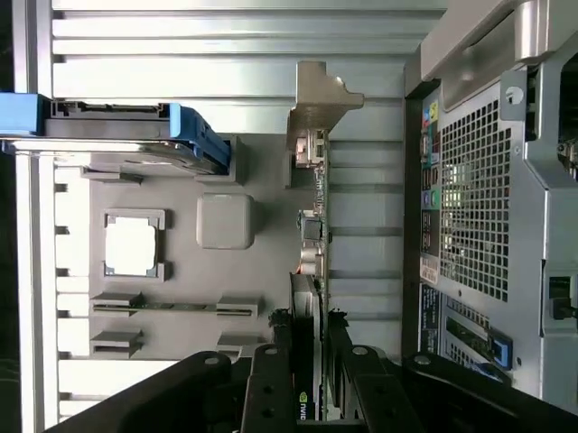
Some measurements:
Quick sanity check: pixel (423, 361) more than 0.22m out from the camera? Format: JSON
Answer: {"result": false}
What is the depth value of pixel (181, 355) (meters)? Format: JSON
Answer: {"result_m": 0.328}
Of the two, pixel (181, 376) and pixel (286, 315), which one is farther back? Format: JSON
Answer: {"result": "pixel (286, 315)"}
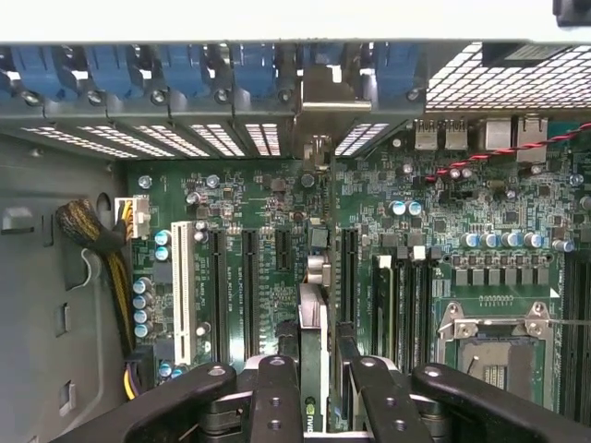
Quick sanity check: pixel (492, 196) more than 0.1m out from the camera? Format: JSON
Answer: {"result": true}
What is the depth value of pixel (549, 134) (meters)? Format: JSON
Answer: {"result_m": 0.217}
